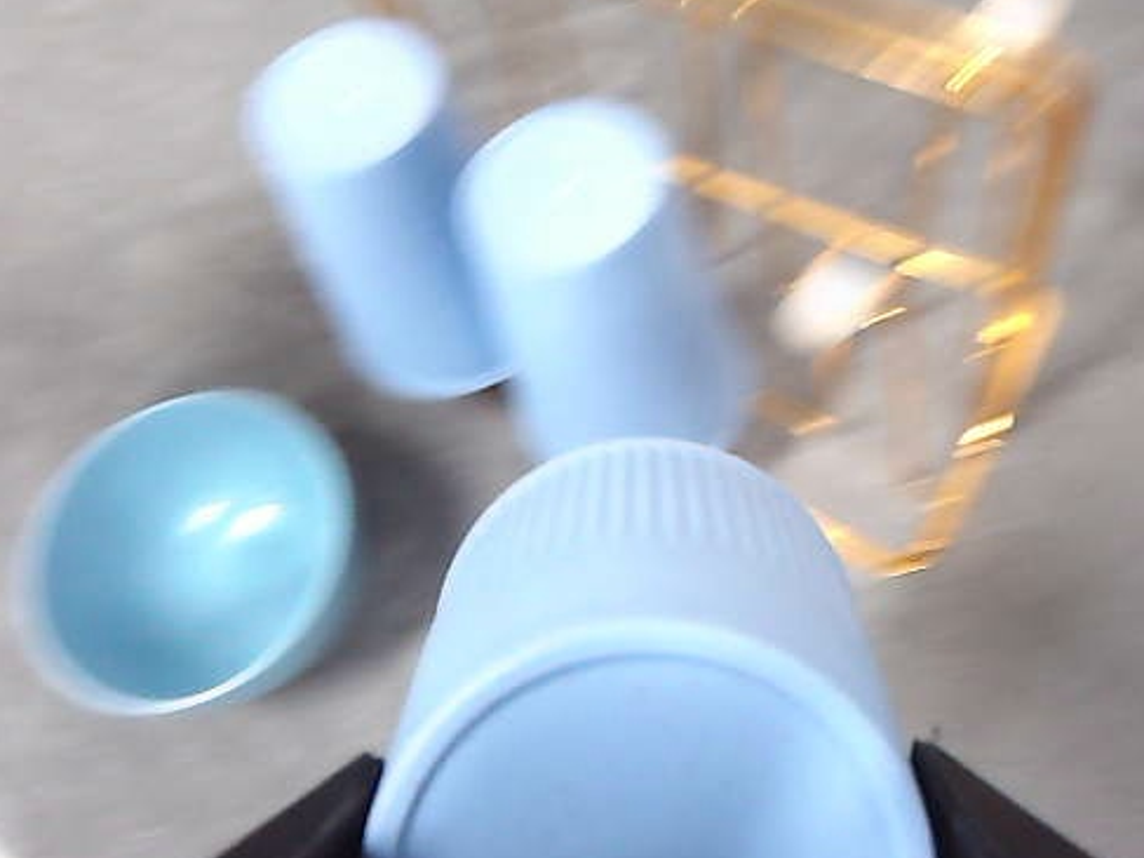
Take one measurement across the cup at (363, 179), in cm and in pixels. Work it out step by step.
True size ≈ 12.5 cm
Opposite edges: (328, 27), (415, 396)
Size in the image = √((415 − 328)² + (396 − 27)²) = 379 px
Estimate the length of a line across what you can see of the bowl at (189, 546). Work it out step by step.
True size ≈ 12.0 cm
Opposite edges: (24, 552), (353, 552)
Size in the image = 353 − 24 = 329 px
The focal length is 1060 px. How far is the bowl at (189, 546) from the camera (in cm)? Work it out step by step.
Distance from the camera = focal length × true size / size in the image = 1060 × 12.0 / 329 = 38.7 cm
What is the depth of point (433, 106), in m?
0.310
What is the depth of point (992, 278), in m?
0.418
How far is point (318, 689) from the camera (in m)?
0.407
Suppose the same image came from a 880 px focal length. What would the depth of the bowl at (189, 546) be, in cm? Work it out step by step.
Distance from the camera = focal length × true size / size in the image = 880 × 12.0 / 329 = 32.1 cm
